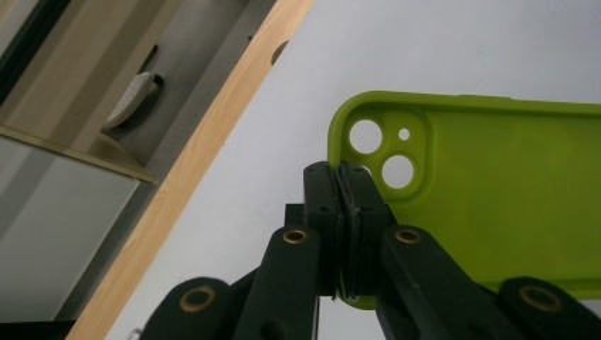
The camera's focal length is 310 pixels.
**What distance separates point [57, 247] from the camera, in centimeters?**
125.5 centimetres.

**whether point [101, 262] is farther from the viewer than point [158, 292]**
Yes.

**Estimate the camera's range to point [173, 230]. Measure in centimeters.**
38.6 centimetres.

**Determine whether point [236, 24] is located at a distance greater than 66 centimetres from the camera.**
Yes.

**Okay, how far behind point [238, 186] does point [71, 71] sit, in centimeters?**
73.3 centimetres.

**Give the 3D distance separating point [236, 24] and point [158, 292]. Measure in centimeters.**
153.1 centimetres.

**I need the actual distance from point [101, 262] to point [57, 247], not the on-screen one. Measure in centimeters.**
20.5 centimetres.

